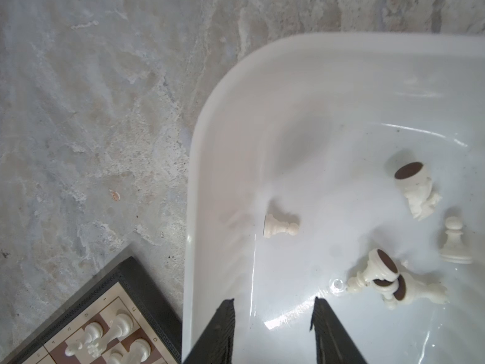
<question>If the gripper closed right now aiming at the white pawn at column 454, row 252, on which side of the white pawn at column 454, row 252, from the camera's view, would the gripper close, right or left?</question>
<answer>left</answer>
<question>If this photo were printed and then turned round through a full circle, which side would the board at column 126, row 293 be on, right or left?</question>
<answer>left</answer>
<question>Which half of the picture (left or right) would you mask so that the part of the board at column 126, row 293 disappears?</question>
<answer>left</answer>
